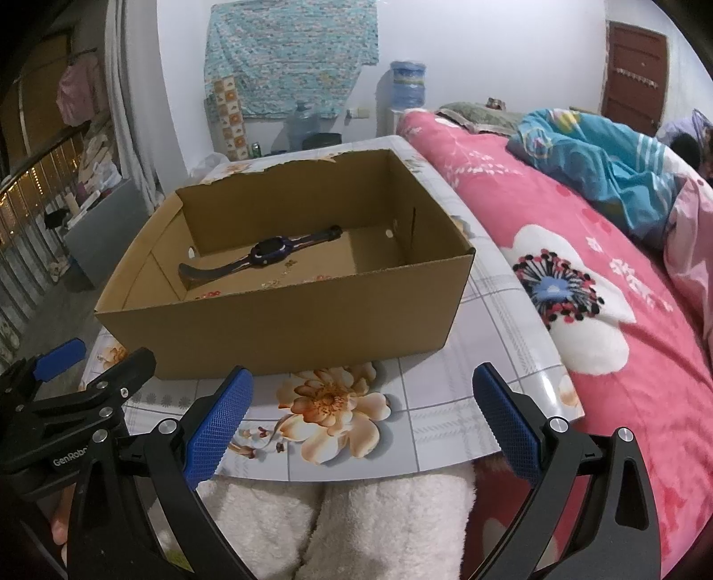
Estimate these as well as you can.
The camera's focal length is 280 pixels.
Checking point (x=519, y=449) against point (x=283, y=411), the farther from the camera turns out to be point (x=283, y=411).
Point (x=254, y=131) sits 1.772 metres from the camera.
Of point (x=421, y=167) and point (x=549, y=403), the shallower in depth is point (x=549, y=403).
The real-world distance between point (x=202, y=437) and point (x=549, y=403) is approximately 0.240 metres.
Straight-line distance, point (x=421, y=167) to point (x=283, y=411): 0.515 metres.
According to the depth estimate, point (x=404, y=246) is 0.324 metres from the camera.
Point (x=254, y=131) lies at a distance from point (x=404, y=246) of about 2.120 metres.
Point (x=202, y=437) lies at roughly 0.064 metres from the camera.
